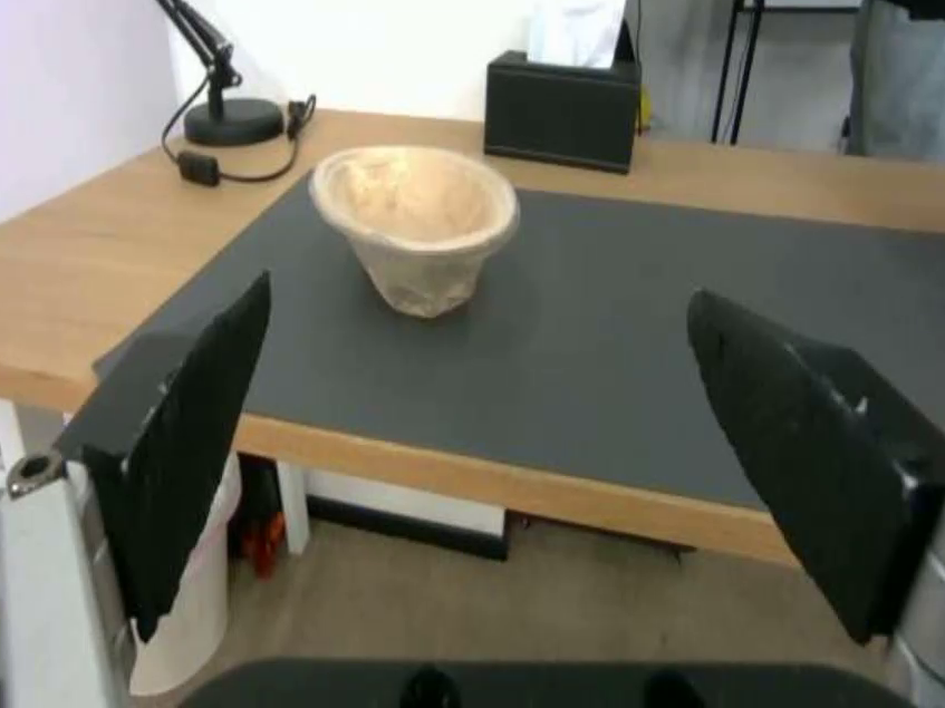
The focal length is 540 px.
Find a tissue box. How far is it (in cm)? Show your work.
Position in the image: (560, 115)
Edges: (486, 102), (636, 119)
Apparent size = √((636 - 486)² + (119 - 102)²) = 151 px
True size ≈ 19.3 cm
Distance = focal length × true size / apparent size = 540 × 19.3 / 151 = 69.0 cm
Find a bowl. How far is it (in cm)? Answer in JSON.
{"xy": [423, 213], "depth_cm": 50.4}
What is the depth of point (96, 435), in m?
0.085
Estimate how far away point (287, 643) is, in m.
1.126
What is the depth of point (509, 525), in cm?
133.9
